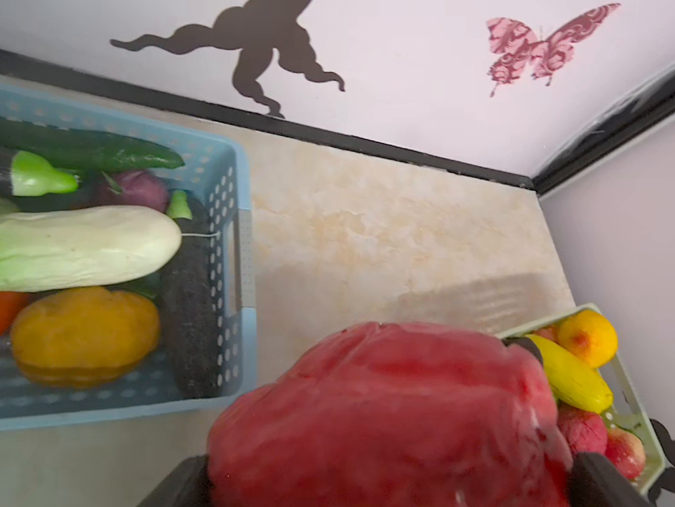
- Depth reading at the surface at (x=432, y=383)?
1. 5.3 centimetres
2. 1.9 centimetres
3. 8.9 centimetres
4. 3.1 centimetres
- 3
- Depth reading at the pepper @ (x=384, y=402)?
1. 4.9 centimetres
2. 8.6 centimetres
- 2
- Depth reading at the surface at (x=152, y=168)?
1. 38.6 centimetres
2. 24.3 centimetres
- 1
